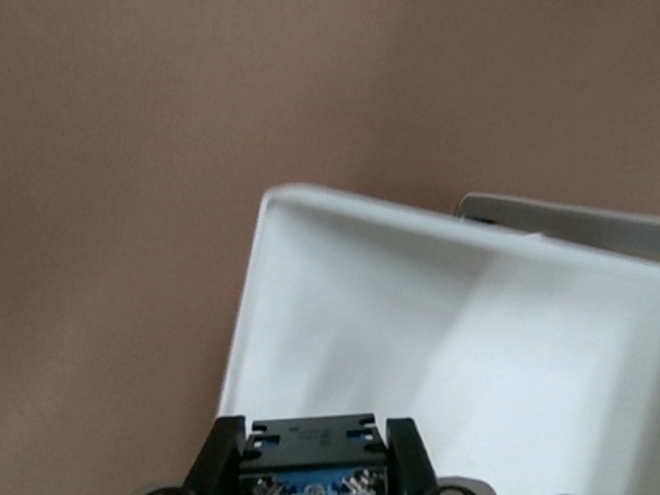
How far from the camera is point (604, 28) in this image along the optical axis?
35.6 cm

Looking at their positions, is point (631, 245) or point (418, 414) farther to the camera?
point (418, 414)

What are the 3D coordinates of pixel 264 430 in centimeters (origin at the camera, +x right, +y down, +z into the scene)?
(-1.7, 4.7, 15.7)

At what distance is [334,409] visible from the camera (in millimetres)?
236

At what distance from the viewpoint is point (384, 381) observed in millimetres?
236

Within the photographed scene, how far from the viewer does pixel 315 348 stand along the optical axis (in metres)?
0.24

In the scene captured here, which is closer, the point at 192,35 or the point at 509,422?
the point at 509,422

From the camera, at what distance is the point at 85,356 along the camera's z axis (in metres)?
0.33

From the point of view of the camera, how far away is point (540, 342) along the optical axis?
23.2 cm

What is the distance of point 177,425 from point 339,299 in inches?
6.43

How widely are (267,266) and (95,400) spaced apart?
16.2 centimetres

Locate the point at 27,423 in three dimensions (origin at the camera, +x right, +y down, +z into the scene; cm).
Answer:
(-16.2, 9.5, 33.2)

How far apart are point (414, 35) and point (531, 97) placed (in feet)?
0.27

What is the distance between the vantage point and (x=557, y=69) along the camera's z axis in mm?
355

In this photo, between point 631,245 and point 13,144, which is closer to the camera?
point 631,245

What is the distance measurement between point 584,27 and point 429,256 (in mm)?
219

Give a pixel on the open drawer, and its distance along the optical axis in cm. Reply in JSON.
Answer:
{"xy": [509, 350], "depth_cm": 23.3}

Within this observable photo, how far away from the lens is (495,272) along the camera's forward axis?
0.741ft
